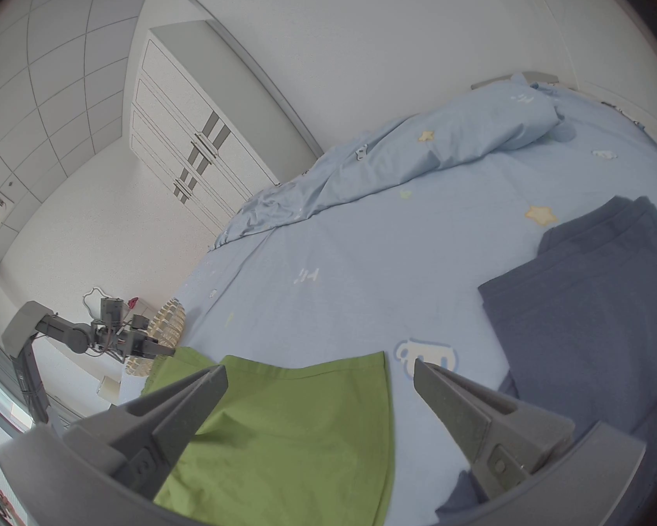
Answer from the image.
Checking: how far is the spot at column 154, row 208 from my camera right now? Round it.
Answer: I'd say 1.93 m.
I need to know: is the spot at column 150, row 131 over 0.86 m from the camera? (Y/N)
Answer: Y.
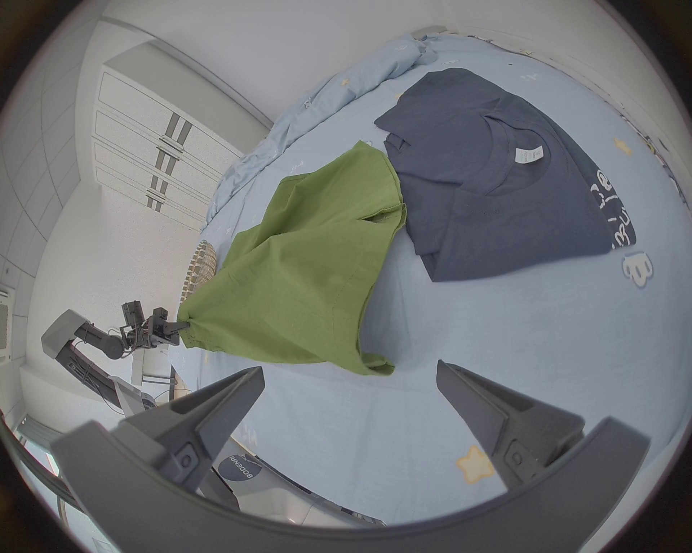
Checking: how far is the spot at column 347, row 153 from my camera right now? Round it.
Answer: I'd say 0.29 m.
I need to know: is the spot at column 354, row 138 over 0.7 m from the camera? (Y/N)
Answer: N.
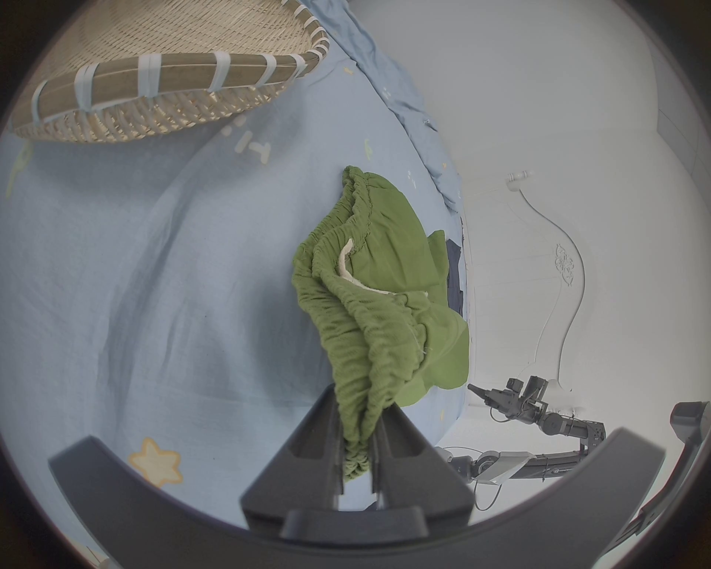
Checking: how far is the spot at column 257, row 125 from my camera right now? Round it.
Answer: I'd say 0.13 m.
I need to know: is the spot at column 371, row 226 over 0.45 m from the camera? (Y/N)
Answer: N.
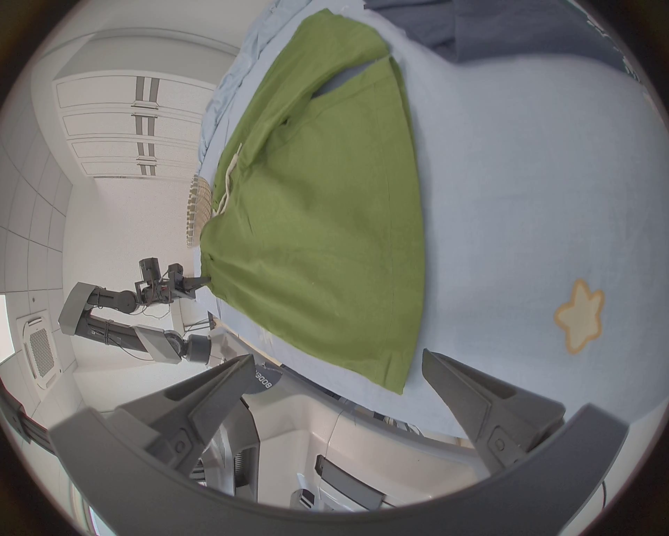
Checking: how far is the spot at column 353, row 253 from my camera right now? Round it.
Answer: I'd say 0.14 m.
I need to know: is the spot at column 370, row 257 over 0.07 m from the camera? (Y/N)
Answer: Y.
